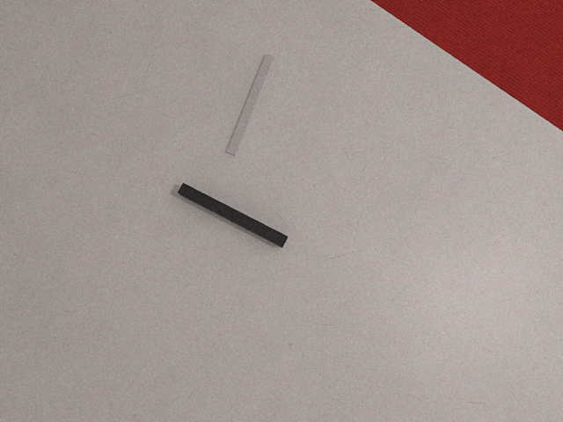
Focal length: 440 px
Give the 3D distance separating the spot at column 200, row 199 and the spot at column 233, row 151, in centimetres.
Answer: 5.5
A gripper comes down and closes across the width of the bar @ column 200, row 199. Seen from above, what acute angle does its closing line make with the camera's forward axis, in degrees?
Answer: 27
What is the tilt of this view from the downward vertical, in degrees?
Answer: 11
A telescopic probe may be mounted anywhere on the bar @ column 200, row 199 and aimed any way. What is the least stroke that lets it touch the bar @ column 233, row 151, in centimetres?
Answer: 4.4
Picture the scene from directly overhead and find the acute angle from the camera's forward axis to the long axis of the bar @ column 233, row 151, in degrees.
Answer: 16
